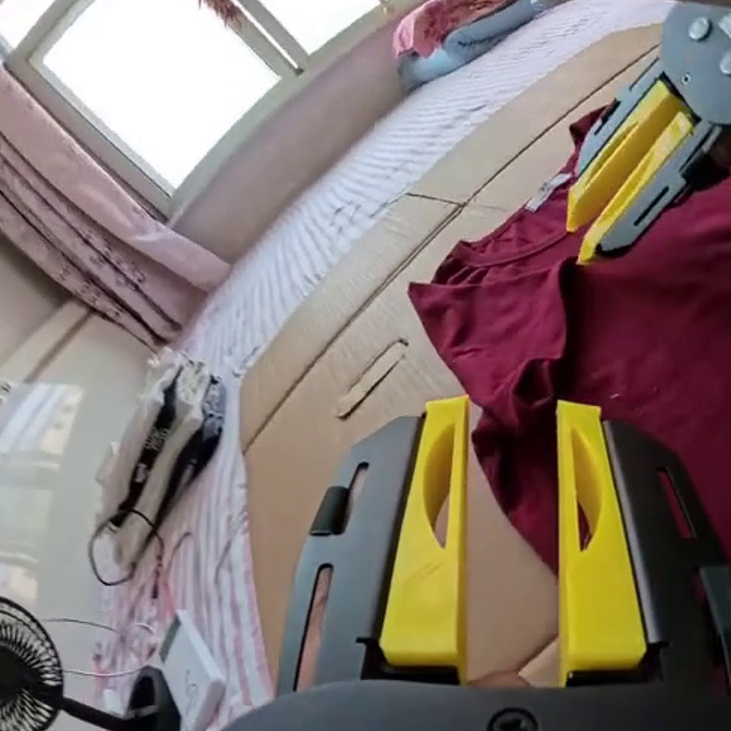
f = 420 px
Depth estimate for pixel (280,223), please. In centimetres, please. I'd say 277.7 centimetres.
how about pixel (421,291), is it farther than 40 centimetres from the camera yep
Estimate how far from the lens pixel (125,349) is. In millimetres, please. I'd estimate 2662 millimetres.
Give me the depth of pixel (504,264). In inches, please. 23.6 inches.
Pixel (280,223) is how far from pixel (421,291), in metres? Approximately 2.361 metres.
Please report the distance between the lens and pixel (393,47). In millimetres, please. Looks like 2830 millimetres.
